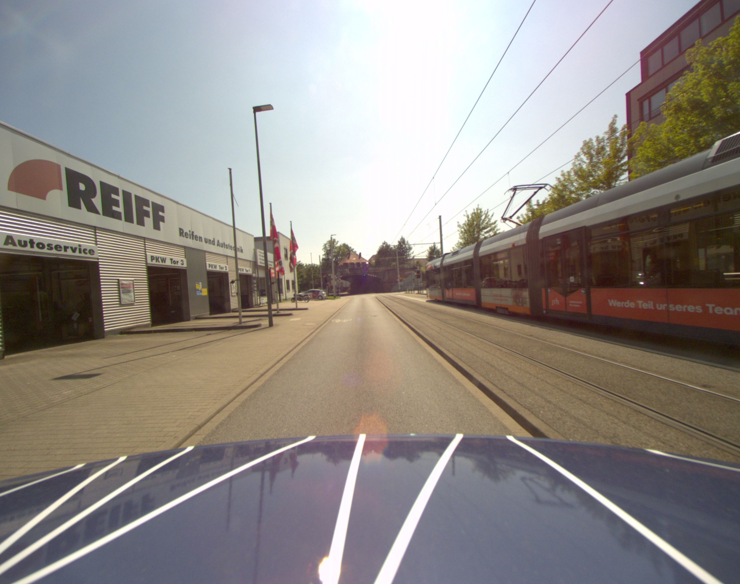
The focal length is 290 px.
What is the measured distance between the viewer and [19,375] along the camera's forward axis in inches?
253

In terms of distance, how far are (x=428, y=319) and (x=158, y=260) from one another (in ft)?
43.6

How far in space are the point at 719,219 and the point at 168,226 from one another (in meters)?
19.8

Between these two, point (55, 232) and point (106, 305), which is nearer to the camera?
point (55, 232)

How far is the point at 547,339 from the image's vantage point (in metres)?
7.26

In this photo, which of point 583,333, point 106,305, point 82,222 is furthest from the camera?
point 106,305

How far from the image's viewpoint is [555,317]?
315 inches

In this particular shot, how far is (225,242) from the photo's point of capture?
20.8 m

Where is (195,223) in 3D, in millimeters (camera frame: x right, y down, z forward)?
(-10641, -4152, 17085)

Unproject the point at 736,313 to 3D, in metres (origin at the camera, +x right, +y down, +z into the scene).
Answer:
(5.17, 0.30, 4.19)

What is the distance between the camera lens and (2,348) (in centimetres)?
766

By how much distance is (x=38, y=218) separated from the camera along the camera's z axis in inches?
344

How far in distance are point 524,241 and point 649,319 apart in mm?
4575

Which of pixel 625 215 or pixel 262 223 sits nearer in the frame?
pixel 625 215

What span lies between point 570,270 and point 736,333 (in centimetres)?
386

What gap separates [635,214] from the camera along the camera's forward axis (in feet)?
18.3

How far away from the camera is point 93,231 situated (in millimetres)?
10524

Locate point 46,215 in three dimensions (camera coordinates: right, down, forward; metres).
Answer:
(-10.42, -2.45, 8.94)

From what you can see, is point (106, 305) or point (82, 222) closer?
point (82, 222)

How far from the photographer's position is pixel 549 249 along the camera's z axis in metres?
8.32

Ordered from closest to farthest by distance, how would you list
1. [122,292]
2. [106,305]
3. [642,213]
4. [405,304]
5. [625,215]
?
[642,213] → [625,215] → [106,305] → [122,292] → [405,304]

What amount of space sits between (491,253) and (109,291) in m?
15.4

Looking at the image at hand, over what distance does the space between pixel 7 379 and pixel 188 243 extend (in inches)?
455
